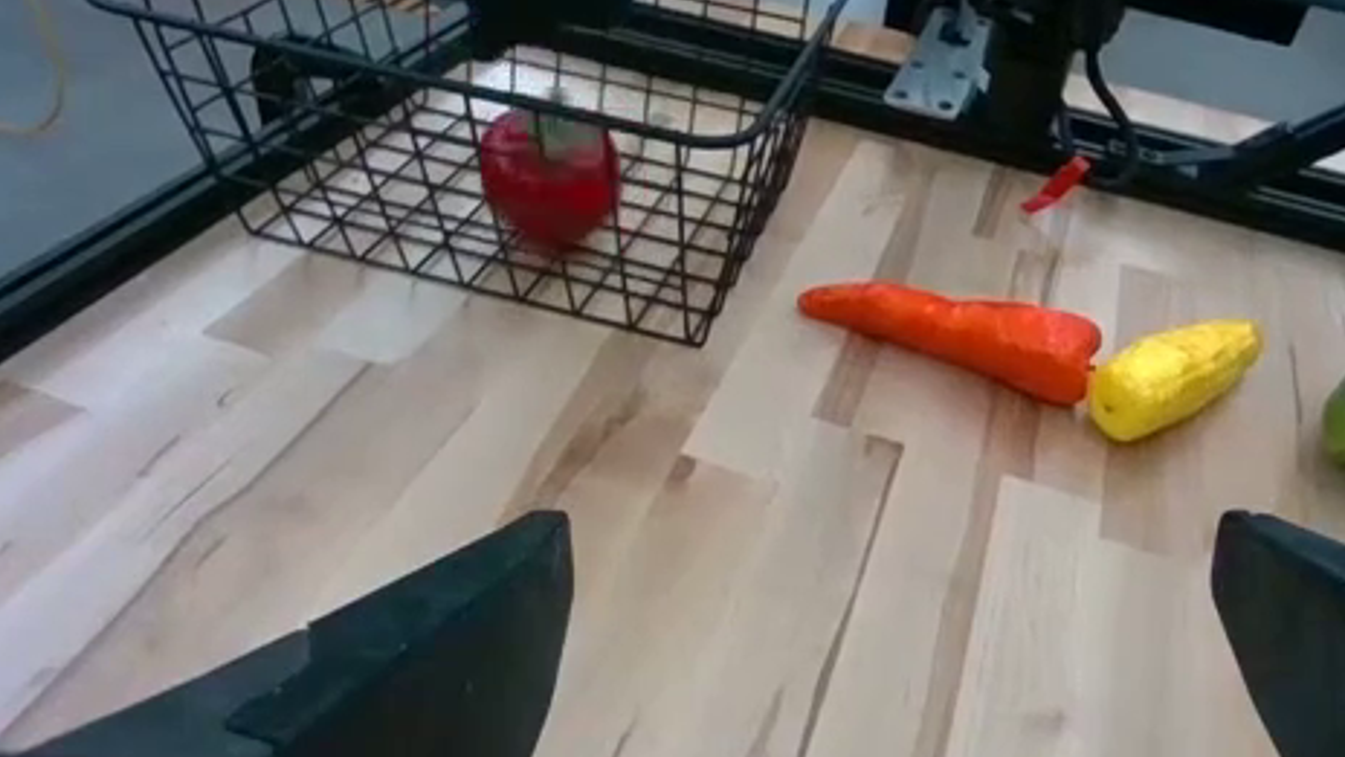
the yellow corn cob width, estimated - 4 centimetres
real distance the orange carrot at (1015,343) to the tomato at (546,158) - 24 centimetres
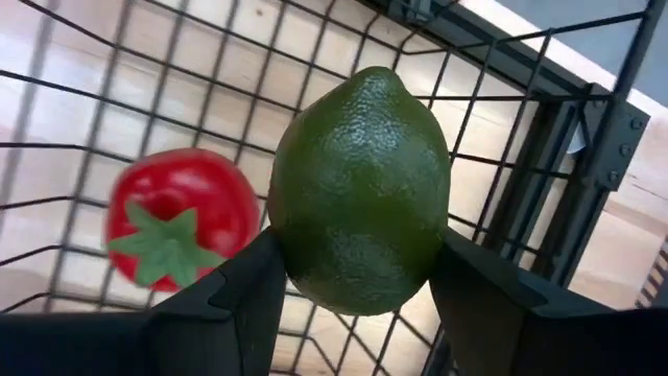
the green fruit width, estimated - 5 centimetres
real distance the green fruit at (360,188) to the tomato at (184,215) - 8 centimetres
